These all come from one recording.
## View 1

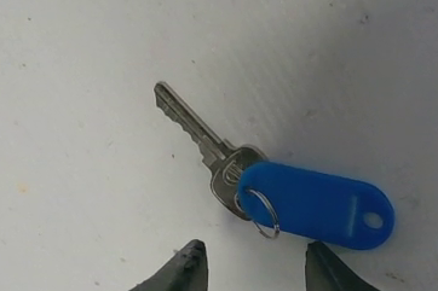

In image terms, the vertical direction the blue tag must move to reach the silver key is up.
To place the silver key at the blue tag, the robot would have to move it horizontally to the right in the image.
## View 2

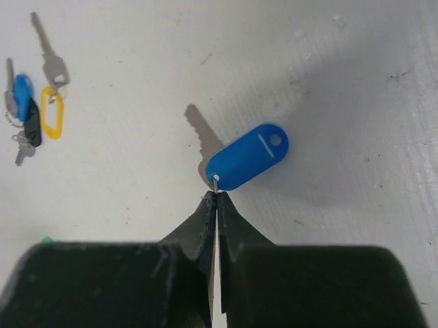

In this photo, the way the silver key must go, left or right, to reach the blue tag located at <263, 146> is right.
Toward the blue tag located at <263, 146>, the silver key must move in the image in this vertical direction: down.
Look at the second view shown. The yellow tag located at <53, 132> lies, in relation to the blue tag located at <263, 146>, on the left side of it in the image.
